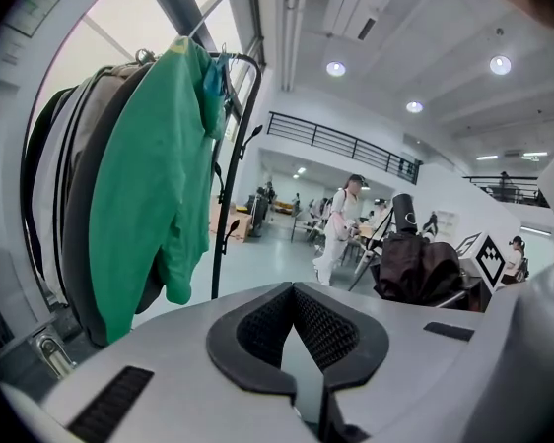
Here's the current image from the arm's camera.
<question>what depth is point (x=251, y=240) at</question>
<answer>Somewhere near 3.19m.</answer>
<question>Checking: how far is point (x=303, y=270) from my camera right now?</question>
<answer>The camera is 2.36m from point (x=303, y=270).</answer>
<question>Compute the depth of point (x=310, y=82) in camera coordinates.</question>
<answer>3.45m or so.</answer>
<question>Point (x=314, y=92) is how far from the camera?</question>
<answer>3.73m, roughly.</answer>
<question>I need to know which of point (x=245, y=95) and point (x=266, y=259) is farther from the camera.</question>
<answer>Point (x=245, y=95) is further away.</answer>
